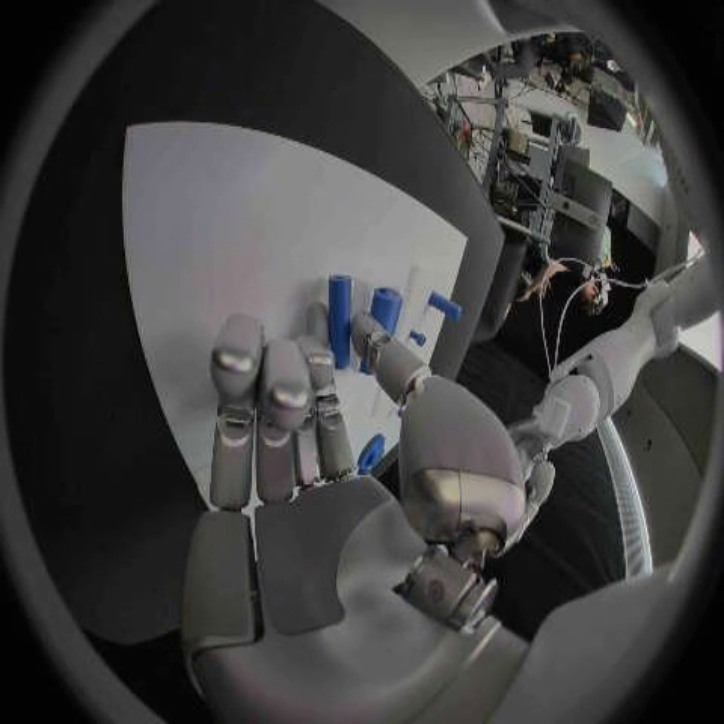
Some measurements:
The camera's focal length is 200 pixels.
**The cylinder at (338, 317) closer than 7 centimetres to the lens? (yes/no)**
No.

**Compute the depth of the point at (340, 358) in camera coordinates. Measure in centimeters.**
13.7 centimetres.

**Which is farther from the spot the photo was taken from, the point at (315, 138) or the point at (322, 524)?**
The point at (315, 138).

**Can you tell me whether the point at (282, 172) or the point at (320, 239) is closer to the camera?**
The point at (282, 172).

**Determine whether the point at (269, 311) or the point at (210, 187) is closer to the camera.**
The point at (210, 187).

